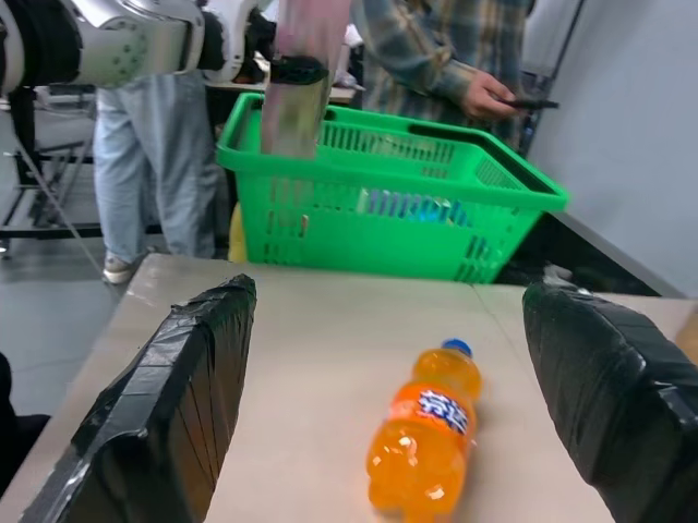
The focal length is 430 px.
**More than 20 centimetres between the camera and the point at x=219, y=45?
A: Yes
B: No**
A: Yes

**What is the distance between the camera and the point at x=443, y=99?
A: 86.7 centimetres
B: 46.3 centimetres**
A: 86.7 centimetres

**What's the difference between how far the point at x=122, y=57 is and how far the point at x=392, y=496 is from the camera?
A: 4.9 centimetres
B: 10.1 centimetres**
A: 4.9 centimetres

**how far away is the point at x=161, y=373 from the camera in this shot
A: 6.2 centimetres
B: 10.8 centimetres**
A: 6.2 centimetres

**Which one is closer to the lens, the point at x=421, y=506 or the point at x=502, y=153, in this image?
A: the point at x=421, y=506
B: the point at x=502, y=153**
A: the point at x=421, y=506

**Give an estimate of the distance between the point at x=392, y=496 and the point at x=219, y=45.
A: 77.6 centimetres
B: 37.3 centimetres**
B: 37.3 centimetres

